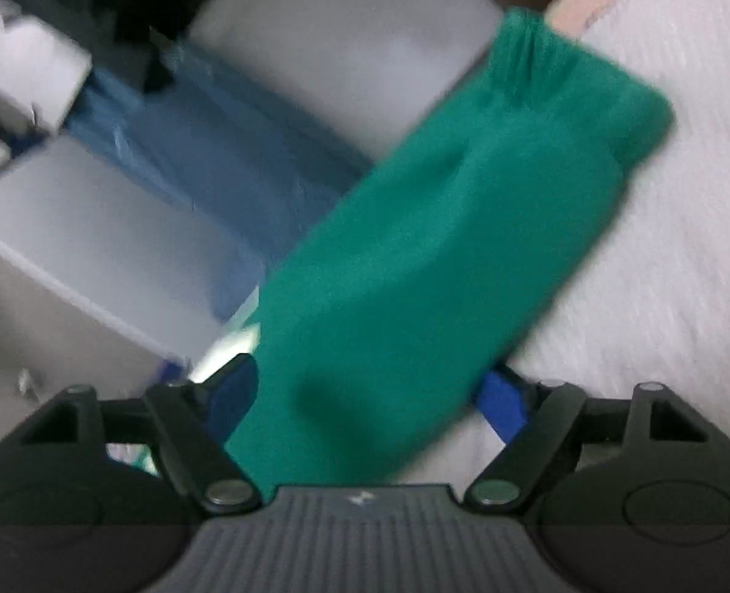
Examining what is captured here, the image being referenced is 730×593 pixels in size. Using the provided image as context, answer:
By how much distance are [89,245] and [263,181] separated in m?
0.61

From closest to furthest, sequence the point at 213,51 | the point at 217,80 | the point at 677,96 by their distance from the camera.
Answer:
the point at 677,96
the point at 217,80
the point at 213,51

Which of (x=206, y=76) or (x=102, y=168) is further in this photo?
(x=102, y=168)

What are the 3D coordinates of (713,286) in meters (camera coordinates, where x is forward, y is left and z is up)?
(0.095, -0.094, 0.000)

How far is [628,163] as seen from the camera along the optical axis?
124mm

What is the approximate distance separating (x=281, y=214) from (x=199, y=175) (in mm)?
273

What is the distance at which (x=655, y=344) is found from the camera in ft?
0.34

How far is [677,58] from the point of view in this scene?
13.0 cm

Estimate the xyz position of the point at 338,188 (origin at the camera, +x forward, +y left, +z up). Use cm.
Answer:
(148.0, 8.8, 36.0)

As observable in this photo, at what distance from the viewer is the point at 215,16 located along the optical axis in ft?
4.88

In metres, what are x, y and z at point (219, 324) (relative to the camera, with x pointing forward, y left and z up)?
(1.464, 0.486, -0.099)

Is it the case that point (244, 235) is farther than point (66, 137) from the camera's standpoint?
No

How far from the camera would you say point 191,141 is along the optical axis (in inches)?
42.75

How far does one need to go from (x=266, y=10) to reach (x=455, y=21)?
2.642 feet

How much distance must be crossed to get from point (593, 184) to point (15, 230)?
56.55 inches

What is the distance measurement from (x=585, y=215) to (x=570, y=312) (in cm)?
3.0

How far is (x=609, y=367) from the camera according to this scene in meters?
0.11

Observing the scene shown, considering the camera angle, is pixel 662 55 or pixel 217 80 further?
pixel 217 80

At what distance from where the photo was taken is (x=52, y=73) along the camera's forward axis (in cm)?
140.5

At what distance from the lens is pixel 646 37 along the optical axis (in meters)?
0.15

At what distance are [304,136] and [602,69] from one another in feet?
5.12

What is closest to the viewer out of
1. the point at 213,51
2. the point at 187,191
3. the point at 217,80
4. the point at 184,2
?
the point at 184,2

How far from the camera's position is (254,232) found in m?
1.21
